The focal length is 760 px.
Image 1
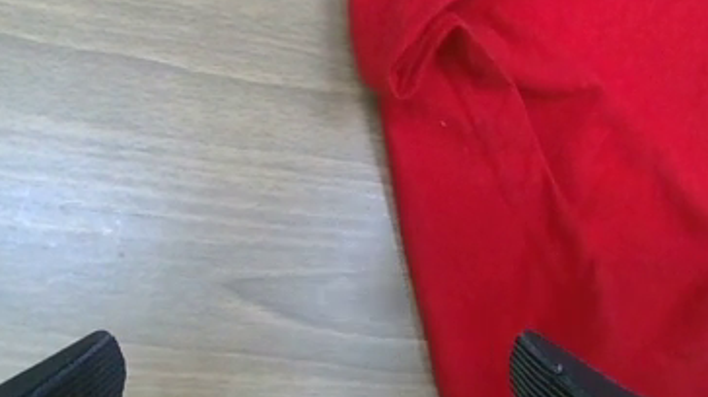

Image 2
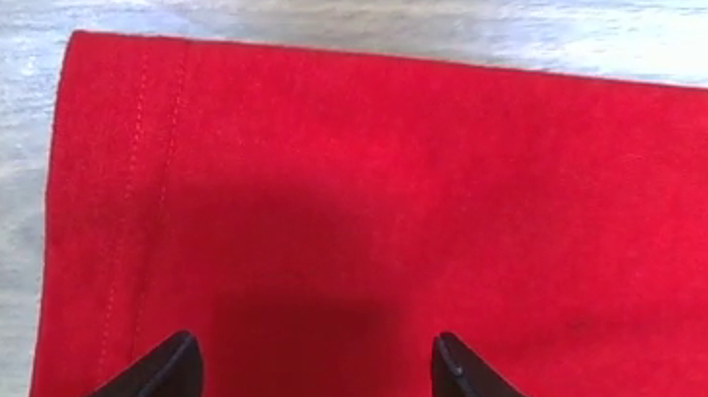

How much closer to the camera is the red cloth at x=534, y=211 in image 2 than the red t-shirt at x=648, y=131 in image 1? 0.170 m.
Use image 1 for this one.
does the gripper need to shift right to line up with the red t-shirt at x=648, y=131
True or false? True.
